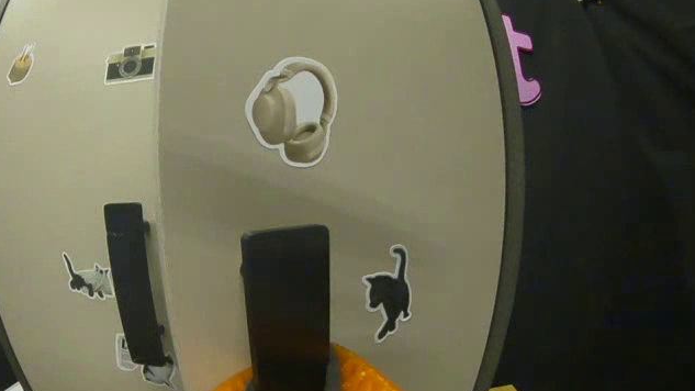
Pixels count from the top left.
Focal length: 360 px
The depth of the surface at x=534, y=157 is 13.6 in.
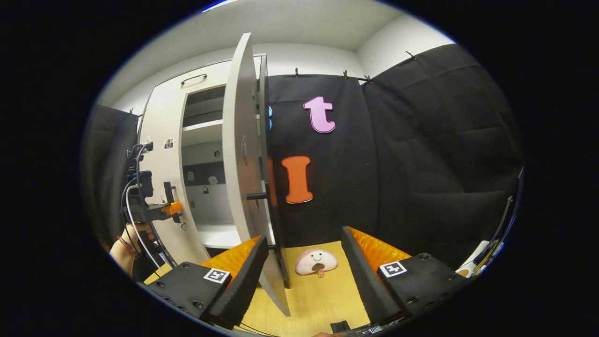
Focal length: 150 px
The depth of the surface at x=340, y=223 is 16.3 in.
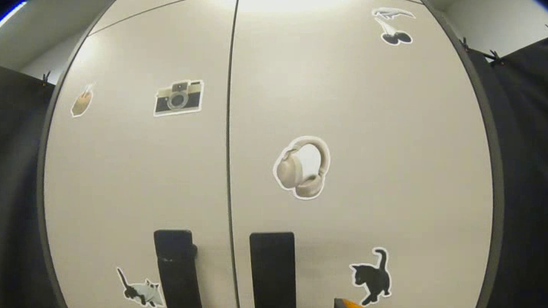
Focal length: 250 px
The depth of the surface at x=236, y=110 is 8.7 in.
